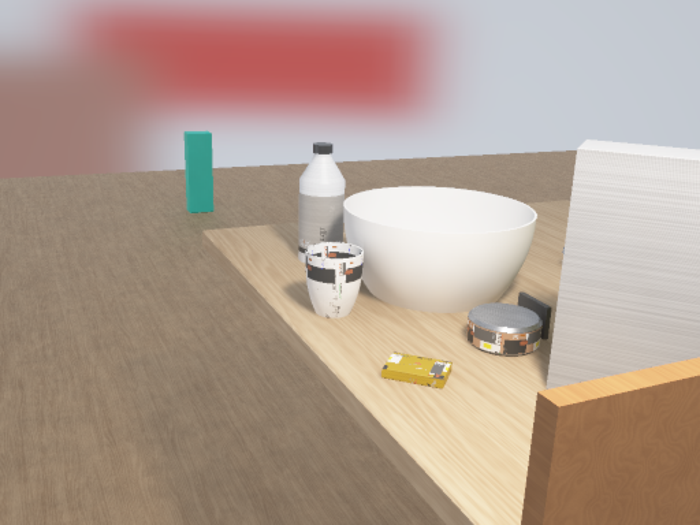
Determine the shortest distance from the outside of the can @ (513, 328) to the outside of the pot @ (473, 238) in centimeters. 3 centimeters
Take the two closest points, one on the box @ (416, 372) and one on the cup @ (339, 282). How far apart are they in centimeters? 13 centimeters
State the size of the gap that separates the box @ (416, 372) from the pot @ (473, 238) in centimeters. 14 centimeters
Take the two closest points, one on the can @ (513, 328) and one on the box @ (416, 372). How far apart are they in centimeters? 6 centimeters
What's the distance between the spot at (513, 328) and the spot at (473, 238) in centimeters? 13 centimeters
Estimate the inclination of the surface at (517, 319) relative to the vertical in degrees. 90 degrees
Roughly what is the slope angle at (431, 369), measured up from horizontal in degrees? 1 degree
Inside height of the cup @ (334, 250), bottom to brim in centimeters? 8 centimeters
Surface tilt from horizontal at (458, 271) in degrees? 76 degrees
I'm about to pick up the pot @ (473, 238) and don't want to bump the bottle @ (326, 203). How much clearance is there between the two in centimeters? 4 centimeters
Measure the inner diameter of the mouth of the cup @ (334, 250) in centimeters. 7 centimeters
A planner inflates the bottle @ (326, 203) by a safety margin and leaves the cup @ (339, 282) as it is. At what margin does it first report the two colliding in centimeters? 15 centimeters
